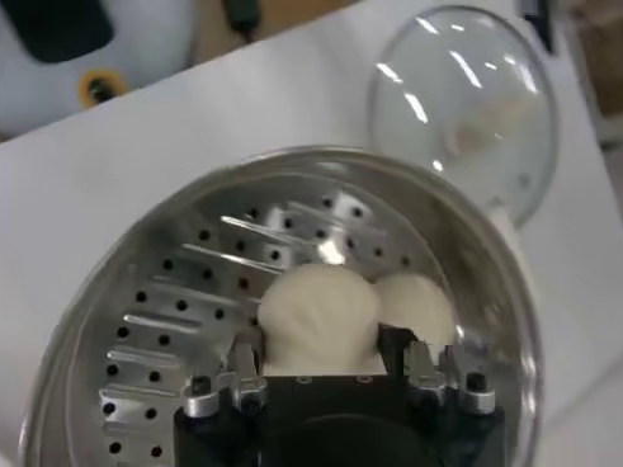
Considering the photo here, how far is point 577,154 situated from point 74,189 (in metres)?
0.63

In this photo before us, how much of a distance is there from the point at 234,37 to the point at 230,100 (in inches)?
32.82

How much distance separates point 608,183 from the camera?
61.6 cm

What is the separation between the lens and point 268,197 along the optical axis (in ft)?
0.92

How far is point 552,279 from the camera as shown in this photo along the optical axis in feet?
1.90

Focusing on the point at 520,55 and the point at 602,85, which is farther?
the point at 602,85

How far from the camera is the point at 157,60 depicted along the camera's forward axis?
2.841 ft

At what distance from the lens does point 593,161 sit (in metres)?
0.60

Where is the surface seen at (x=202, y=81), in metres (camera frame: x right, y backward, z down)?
(-0.109, -0.416, -0.150)

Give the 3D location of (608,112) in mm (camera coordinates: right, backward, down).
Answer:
(852, -1207, -347)

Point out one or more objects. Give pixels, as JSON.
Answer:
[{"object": "bun", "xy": [321, 317]}]

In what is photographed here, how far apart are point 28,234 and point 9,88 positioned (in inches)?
23.24

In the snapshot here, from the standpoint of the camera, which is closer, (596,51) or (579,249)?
(579,249)

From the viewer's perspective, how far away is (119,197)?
1.270 ft

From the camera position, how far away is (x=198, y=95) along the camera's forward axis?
41.4 cm

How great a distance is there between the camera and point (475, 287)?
0.997 feet

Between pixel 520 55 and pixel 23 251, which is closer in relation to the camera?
pixel 23 251

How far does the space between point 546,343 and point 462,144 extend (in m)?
0.30
